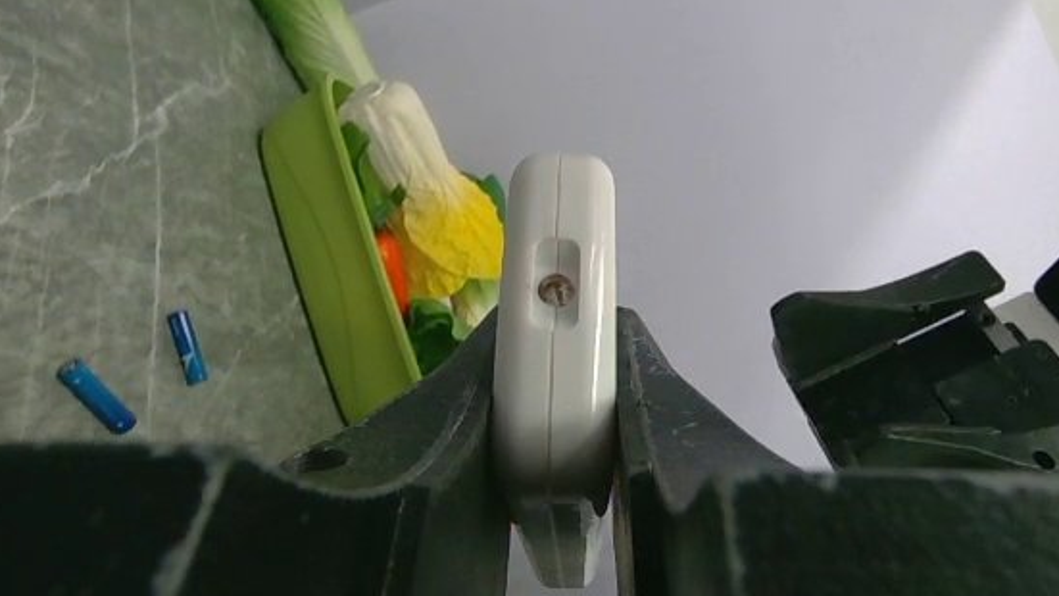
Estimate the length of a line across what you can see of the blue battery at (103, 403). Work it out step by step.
Real span ≈ 4.3 cm
Endpoints: (64, 364), (129, 429)
Apparent span = √((129 − 64)² + (429 − 364)²) = 92 px
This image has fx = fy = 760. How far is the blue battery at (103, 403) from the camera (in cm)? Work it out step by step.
Depth = focal length × real span ÷ apparent span = 760 × 4.3 ÷ 92 = 35.5 cm
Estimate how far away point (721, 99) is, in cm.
92.1
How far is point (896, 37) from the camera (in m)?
0.928
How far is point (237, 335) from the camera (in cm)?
50.3
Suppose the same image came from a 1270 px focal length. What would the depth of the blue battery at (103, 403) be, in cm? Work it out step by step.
Depth = focal length × real span ÷ apparent span = 1270 × 4.3 ÷ 92 = 59.4 cm
